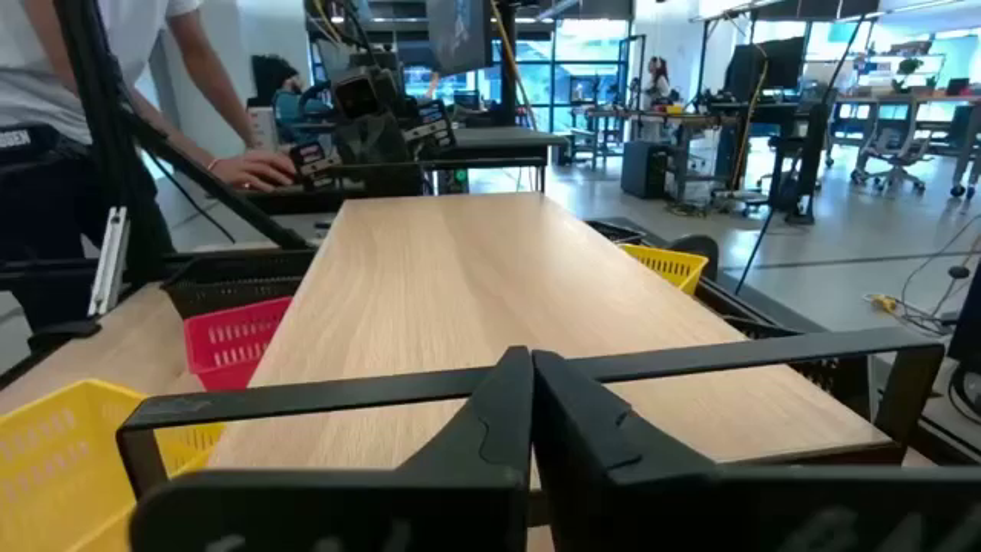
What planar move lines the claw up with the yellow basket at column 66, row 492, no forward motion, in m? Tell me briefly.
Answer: 0.29 m left and 0.19 m down, roughly.
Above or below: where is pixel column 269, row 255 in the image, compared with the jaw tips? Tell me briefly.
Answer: In the image, pixel column 269, row 255 is above the jaw tips.
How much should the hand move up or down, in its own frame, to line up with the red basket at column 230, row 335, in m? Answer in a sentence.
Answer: It's 0.16 m down.
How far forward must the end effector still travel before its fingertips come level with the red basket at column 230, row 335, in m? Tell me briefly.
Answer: About 0.32 m along the axis.
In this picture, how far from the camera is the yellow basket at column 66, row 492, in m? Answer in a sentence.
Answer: That's 0.33 m.
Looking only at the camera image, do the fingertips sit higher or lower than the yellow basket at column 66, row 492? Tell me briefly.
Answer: The fingertips are higher in the camera image.
